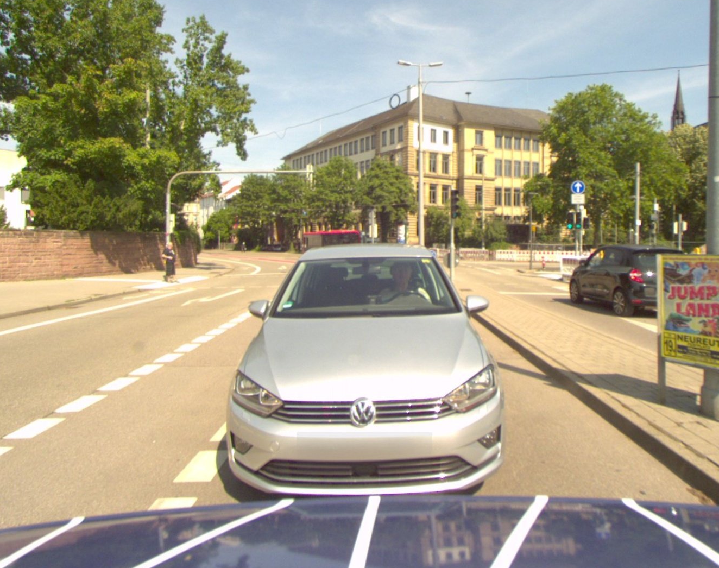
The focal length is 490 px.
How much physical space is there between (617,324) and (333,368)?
28.2 ft

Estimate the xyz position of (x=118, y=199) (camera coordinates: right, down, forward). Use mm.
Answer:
(-11824, -4228, 24508)

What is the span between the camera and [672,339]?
3.92 m

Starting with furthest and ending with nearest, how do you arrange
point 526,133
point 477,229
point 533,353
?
1. point 526,133
2. point 477,229
3. point 533,353

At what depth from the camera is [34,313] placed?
13294mm

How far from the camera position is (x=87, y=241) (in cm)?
2495

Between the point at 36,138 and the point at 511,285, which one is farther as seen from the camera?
the point at 36,138

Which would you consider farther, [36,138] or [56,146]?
[36,138]

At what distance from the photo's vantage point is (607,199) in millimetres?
63215

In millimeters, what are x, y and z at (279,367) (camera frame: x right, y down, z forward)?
(-498, 524, 3202)

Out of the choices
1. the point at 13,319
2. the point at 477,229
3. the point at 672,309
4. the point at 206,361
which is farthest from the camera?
the point at 477,229

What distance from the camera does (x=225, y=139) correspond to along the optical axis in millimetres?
27386

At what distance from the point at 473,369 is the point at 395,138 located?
70584mm

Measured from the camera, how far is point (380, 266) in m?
4.47

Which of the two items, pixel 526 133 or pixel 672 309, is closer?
pixel 672 309

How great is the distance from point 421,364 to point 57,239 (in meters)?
25.0

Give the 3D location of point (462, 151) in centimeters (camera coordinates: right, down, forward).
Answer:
(1547, -1970, 7129)

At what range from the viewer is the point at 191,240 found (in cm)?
3642

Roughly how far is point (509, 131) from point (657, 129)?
84.0 feet

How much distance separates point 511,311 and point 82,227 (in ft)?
71.5

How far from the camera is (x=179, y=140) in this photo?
3014cm

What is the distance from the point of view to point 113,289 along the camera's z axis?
67.1ft

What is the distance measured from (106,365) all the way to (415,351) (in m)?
6.03
